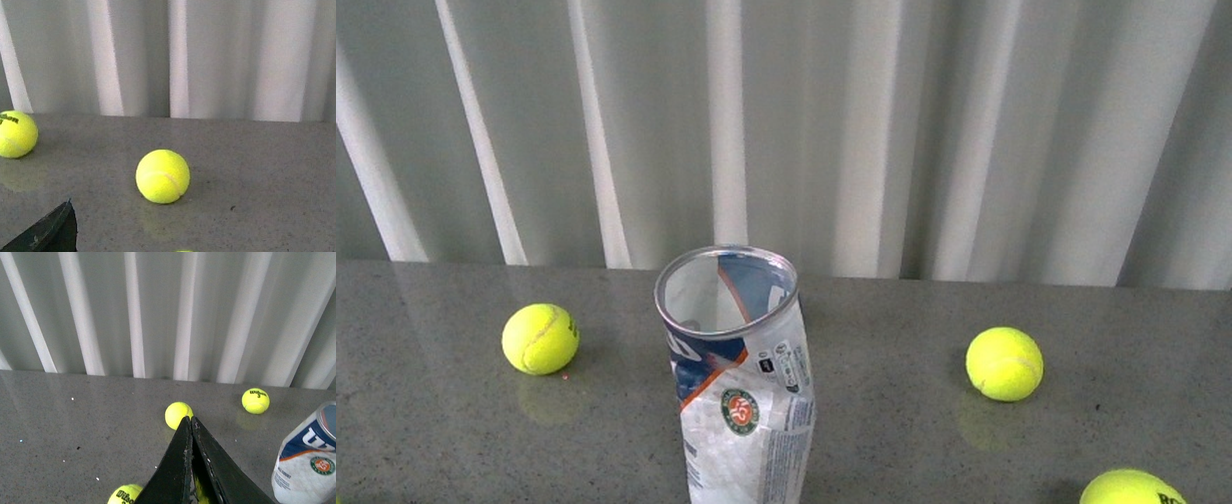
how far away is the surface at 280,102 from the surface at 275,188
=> I get 8.3 in.
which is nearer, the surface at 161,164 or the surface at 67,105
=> That's the surface at 161,164.
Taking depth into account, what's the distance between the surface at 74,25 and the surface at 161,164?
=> approx 12.9 in
